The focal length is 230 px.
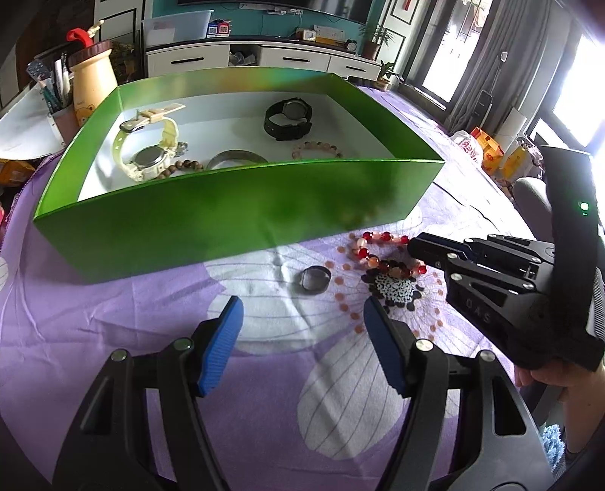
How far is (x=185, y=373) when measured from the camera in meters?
0.061

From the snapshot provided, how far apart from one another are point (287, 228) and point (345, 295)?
0.198ft

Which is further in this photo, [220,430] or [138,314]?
[138,314]

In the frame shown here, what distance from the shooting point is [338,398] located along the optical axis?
113mm

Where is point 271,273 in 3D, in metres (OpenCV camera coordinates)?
(-0.021, 0.023, 0.153)

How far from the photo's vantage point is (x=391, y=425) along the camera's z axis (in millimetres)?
104

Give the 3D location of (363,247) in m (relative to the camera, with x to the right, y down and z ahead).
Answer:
(0.048, 0.006, 0.179)

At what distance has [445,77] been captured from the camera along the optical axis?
6.071 feet

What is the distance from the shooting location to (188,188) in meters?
0.093

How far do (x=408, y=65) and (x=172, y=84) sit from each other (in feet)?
10.001

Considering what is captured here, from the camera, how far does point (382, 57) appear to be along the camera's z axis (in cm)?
183.8

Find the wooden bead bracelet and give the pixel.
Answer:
[178, 166]

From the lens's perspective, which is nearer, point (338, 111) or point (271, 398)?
point (271, 398)

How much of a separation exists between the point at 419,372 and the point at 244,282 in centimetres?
11.5

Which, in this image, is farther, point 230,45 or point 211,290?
point 230,45

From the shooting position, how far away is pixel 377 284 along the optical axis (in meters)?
0.165

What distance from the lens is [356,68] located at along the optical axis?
1678 millimetres

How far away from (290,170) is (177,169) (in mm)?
143
